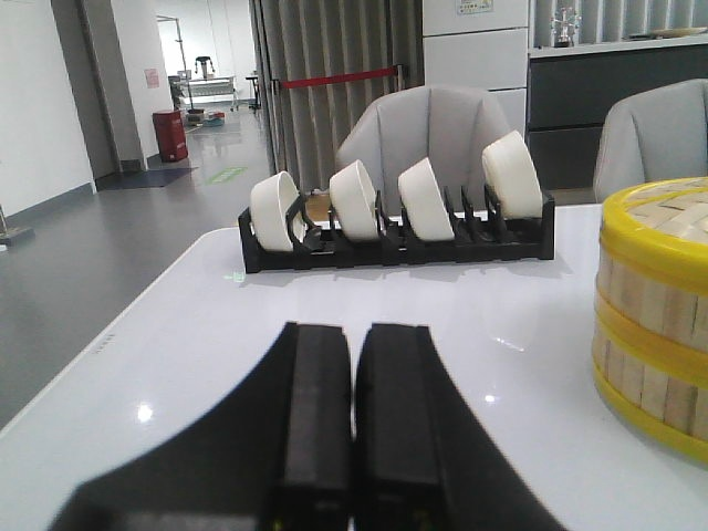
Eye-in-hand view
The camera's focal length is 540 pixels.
Operator: what depth is the spot at pixel (674, 342) at
I need it in mm. Roughly is fine. Tell me briefly.
Robot: Its depth is about 348 mm.
Operator: What depth does the camera see the spot at pixel (624, 276) at? I need it in mm. Roughly is fine. Tell me briefly.
Robot: Roughly 376 mm from the viewpoint.
Operator: How much depth separates the spot at pixel (667, 441) from the spot at pixel (448, 342)? I need it in mm. Roughly is fine. Tell me briefly.
Robot: The spot at pixel (448, 342) sits 156 mm further back.
Operator: What distance is the spot at pixel (238, 284) from the camera at? I need it in mm. Roughly is fine. Tell me briefly.
Robot: 704 mm.
